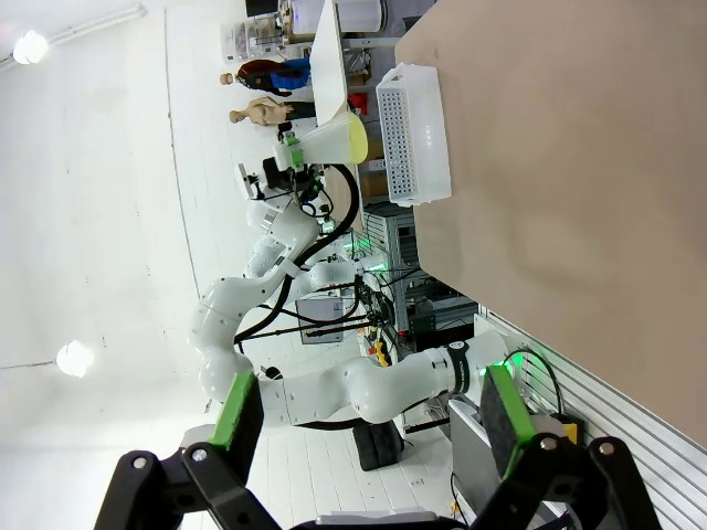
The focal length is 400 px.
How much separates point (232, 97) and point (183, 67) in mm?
707

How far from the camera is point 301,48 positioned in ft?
13.437

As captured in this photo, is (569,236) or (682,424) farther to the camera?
(569,236)

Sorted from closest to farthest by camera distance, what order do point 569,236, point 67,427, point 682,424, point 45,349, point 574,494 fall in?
point 574,494 < point 682,424 < point 569,236 < point 67,427 < point 45,349

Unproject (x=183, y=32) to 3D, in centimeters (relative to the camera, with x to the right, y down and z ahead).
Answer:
(-199.0, -280.0, 378.9)

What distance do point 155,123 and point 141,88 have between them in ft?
1.537

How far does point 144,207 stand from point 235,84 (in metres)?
1.736

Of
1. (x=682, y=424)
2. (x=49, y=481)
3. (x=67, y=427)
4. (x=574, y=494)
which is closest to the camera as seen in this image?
(x=574, y=494)

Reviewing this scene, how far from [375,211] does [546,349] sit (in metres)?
1.495

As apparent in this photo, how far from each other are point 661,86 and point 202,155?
4.507m

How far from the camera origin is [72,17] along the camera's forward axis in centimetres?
324.7

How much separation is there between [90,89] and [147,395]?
3621 millimetres

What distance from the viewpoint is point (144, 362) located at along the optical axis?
14.061ft

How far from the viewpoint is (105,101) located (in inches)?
144.96

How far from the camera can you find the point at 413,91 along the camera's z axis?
720 millimetres

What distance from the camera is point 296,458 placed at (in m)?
2.744

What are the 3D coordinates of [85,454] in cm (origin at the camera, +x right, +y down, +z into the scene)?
(-254.8, 172.1, 290.8)

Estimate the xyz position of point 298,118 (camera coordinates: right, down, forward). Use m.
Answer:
(-0.649, -1.791, 4.406)

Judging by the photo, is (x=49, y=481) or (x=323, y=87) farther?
(x=49, y=481)

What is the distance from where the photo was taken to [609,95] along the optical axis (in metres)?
0.330

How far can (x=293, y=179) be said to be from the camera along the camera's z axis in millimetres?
803

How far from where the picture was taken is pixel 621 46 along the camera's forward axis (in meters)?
0.291

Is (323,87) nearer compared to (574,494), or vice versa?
(574,494)
